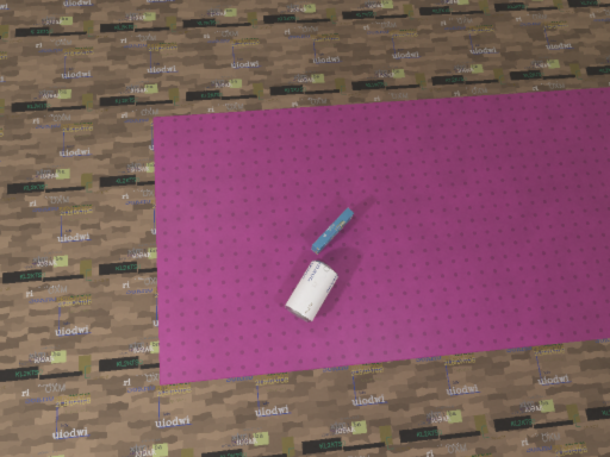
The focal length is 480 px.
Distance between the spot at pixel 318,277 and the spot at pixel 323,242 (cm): 8
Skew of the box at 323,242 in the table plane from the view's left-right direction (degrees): 47
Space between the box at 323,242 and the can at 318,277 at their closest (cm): 2
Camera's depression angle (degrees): 75
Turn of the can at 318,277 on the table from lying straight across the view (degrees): 59
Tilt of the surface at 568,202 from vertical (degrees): 90
